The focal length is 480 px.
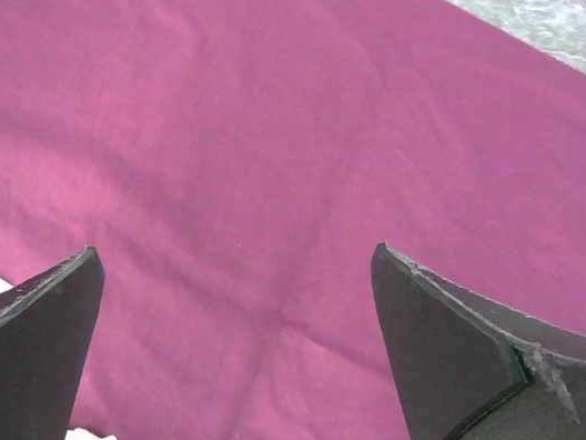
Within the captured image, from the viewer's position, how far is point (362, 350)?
0.338m

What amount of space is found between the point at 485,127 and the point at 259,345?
0.250 metres

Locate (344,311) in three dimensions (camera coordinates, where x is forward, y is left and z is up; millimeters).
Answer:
(341, -35, -63)

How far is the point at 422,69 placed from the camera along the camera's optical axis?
1.310 feet

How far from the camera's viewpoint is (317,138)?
0.363 metres

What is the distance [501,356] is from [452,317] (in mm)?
17

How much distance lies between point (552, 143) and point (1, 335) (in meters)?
0.432

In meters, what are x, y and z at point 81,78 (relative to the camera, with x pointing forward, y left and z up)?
(0.328, 0.153, 0.102)

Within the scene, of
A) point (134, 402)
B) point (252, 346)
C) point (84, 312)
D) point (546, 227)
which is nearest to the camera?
point (84, 312)

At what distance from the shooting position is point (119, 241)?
31.2 centimetres

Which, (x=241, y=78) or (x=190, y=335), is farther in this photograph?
(x=241, y=78)

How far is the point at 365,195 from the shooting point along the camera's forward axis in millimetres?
363

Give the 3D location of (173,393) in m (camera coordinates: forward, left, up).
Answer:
(0.301, 0.076, -0.110)

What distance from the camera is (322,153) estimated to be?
1.187 feet

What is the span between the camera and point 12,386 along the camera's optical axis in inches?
3.41

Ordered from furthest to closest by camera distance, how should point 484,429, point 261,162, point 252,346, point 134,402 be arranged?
point 261,162 > point 252,346 > point 134,402 > point 484,429

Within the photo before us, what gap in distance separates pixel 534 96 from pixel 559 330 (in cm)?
38.3

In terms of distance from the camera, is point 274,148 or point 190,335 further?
point 274,148

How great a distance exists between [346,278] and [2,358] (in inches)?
10.95

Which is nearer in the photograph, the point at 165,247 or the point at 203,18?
the point at 165,247

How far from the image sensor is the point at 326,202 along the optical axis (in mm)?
354

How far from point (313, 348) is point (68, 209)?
0.190 m

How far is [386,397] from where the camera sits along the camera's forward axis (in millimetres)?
335
